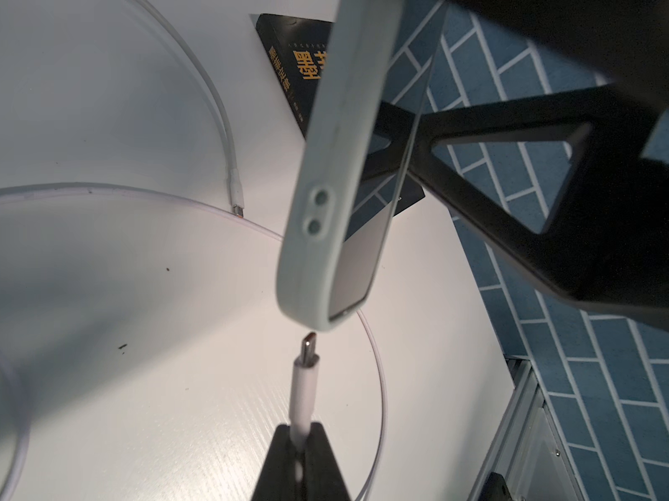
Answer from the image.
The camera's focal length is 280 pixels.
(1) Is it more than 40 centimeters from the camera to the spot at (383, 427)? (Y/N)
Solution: N
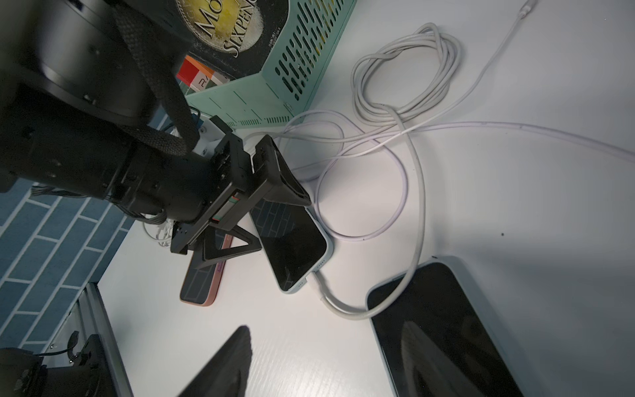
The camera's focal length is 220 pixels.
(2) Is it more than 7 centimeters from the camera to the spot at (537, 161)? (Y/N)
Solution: Y
